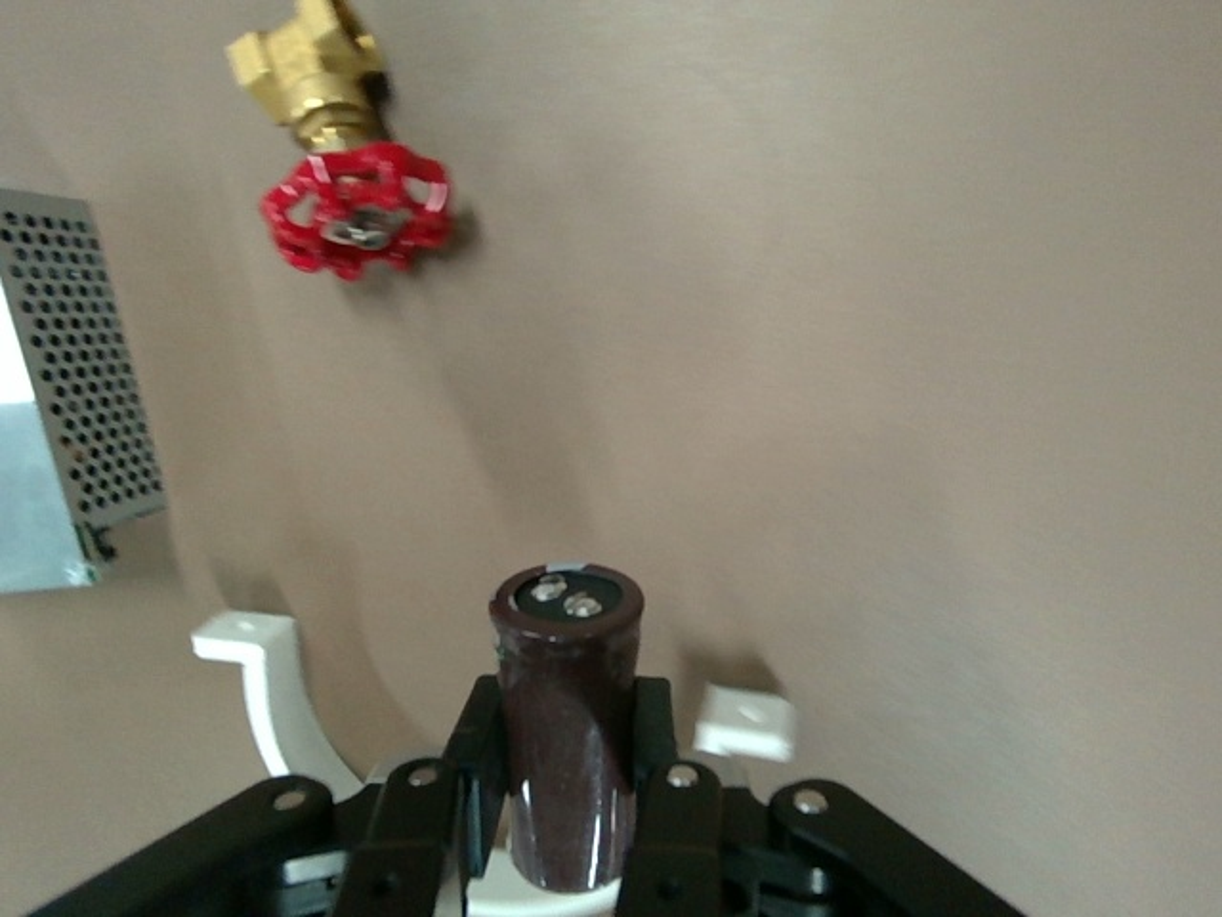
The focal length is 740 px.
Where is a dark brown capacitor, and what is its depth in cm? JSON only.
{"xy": [566, 619], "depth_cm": 13.8}
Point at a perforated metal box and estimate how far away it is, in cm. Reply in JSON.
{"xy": [79, 459], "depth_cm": 23.7}
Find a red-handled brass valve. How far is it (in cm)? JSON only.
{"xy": [363, 201], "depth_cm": 18.9}
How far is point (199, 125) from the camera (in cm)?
23.5
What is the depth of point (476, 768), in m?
0.12
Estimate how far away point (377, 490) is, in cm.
25.1
